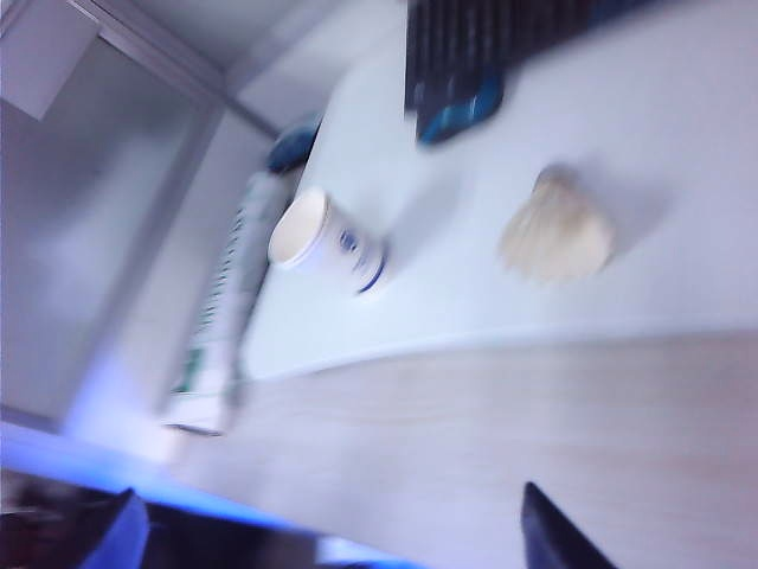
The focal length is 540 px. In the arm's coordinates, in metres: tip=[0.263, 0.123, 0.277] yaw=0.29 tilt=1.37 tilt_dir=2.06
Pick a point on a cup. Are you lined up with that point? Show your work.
Cup: pixel (326, 244)
Going straight down, the gripper lands: below the image
Error right in the image: about -0.173 m
Error up in the image: about 0.273 m
Image right, in the arm's axes = (cos(yaw), sin(yaw)) = (cos(0.29), sin(0.29)) = (0.958, 0.286)
Image up, in the arm's axes = (-sin(yaw), cos(yaw)) = (-0.286, 0.958)
Move = error right * image right + error up * image up = -0.173 * (0.958, 0.286) + 0.273 * (-0.286, 0.958) = (-0.244, 0.212) m
Goal = tip + move = (0.263, 0.123) + (-0.244, 0.212) = (0.019, 0.335) m
Length of the move = sqrt((-0.244)^2 + 0.212^2) = 0.323 m
Lined up (within 0.02 m)? 0.323 >= 0.02, so no
